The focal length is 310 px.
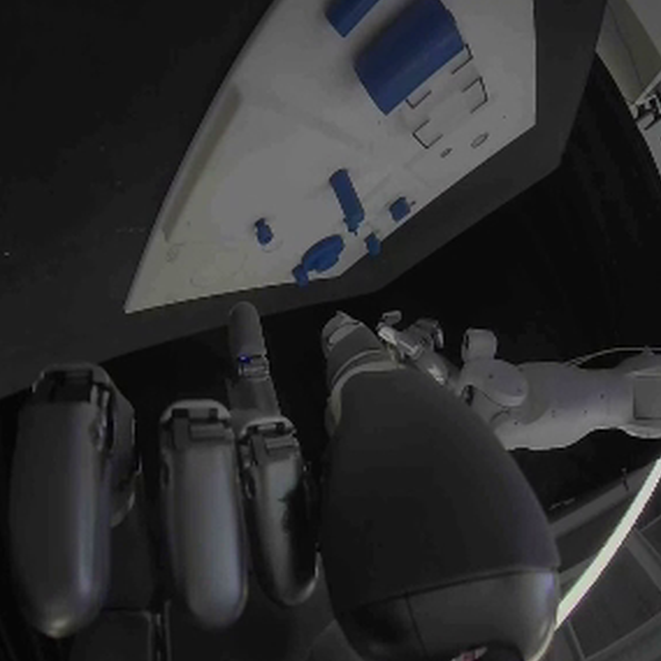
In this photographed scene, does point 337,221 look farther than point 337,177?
Yes

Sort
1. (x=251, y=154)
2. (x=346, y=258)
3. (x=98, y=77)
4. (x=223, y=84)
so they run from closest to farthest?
1. (x=98, y=77)
2. (x=223, y=84)
3. (x=251, y=154)
4. (x=346, y=258)

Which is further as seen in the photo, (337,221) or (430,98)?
(337,221)

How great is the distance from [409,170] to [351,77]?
0.545ft

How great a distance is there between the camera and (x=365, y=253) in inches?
21.52

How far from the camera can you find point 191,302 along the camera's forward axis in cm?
35.9

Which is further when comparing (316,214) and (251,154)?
(316,214)

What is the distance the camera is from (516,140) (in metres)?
0.388

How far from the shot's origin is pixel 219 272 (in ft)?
1.061

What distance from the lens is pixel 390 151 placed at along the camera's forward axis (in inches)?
11.10

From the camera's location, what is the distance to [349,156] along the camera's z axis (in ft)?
0.789

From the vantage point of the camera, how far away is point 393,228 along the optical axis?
491 millimetres

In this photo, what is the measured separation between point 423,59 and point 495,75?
0.435 ft

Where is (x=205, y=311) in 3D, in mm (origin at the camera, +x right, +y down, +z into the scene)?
(-169, -23, 403)

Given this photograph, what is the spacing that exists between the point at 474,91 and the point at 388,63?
0.346 feet

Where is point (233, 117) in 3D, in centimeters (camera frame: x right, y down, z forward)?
(-5.2, -9.5, 15.3)

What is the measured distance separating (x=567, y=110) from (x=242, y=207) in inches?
18.80

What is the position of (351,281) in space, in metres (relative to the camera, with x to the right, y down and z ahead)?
(0.046, -0.085, 0.679)

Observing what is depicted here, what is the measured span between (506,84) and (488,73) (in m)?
0.045

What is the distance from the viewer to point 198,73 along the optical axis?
13.9cm

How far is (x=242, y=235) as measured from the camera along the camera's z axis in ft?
0.852

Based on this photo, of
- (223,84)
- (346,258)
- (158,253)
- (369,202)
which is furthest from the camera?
(346,258)

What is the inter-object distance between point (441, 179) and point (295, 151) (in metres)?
0.261
